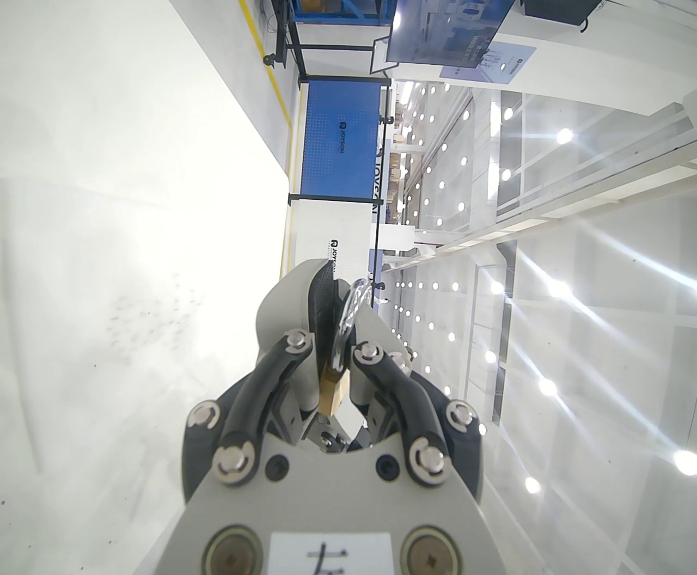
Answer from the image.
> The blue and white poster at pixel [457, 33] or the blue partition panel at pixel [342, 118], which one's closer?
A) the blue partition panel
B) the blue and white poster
B) the blue and white poster
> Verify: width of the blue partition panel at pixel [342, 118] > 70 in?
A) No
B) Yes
A) No
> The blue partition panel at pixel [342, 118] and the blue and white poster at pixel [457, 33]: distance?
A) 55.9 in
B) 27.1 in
A) 55.9 in
